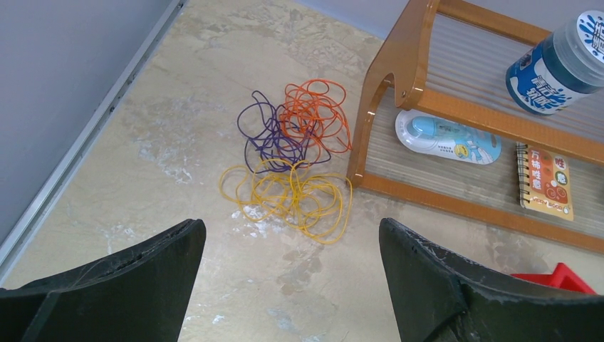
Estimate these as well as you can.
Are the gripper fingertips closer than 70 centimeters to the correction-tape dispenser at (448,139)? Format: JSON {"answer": true}
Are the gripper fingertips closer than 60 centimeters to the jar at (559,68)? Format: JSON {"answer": true}
